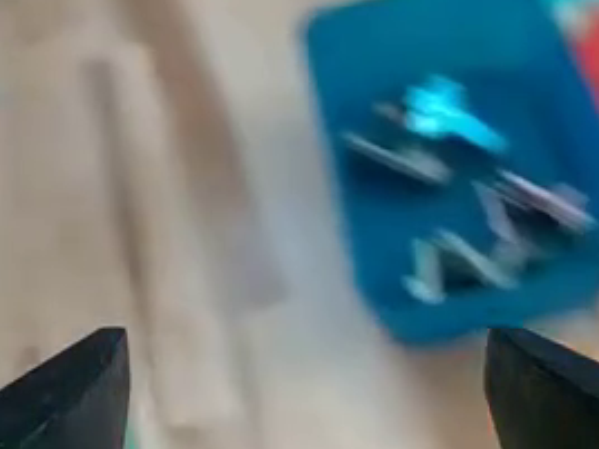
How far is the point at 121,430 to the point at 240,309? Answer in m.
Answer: Between the point at 121,430 and the point at 240,309, the distance is 0.293 metres.
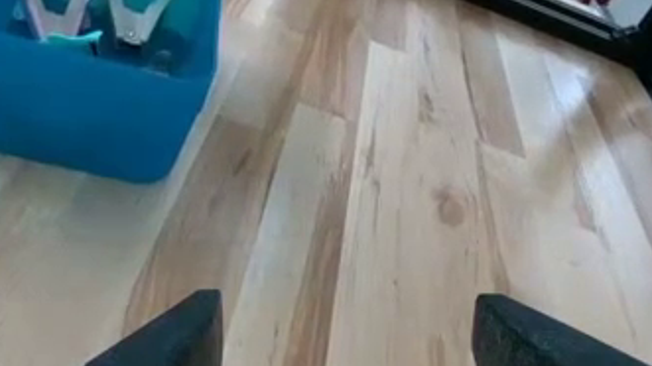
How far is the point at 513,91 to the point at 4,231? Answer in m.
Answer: Between the point at 513,91 and the point at 4,231, the distance is 0.454 metres.
